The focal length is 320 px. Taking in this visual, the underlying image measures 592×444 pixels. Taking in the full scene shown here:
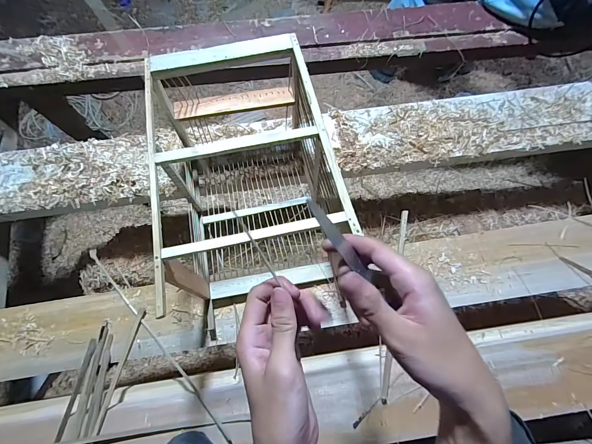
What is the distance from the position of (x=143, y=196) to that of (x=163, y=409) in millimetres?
368

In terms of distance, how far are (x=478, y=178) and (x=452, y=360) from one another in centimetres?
101.3

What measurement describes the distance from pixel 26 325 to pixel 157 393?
243 millimetres

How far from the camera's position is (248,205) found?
0.589 meters

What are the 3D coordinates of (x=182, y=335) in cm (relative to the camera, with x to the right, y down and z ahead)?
(-18.5, 18.2, 52.4)

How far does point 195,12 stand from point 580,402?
5.935 feet

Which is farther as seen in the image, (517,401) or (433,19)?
(433,19)

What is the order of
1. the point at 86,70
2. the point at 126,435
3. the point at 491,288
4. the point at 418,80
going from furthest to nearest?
the point at 418,80 > the point at 86,70 > the point at 491,288 > the point at 126,435

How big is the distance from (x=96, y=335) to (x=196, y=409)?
19.7cm

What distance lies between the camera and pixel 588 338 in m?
0.537

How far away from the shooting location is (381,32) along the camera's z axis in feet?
2.292

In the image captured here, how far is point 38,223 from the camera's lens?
3.683ft

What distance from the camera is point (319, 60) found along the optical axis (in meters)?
0.695

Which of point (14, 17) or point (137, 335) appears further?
point (14, 17)

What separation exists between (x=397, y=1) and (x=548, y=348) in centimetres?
104.6

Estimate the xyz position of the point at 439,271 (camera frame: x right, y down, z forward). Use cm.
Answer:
(23.6, 8.1, 55.3)

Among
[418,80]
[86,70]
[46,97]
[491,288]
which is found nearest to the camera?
[491,288]

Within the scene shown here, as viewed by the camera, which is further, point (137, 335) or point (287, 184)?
point (287, 184)

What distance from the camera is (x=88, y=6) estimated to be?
147.4 cm

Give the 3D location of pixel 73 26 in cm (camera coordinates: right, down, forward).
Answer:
(-104.1, -91.4, 143.0)

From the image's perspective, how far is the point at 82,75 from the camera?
67.3 cm

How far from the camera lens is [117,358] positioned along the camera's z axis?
20.07 inches

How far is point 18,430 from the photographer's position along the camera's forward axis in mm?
465
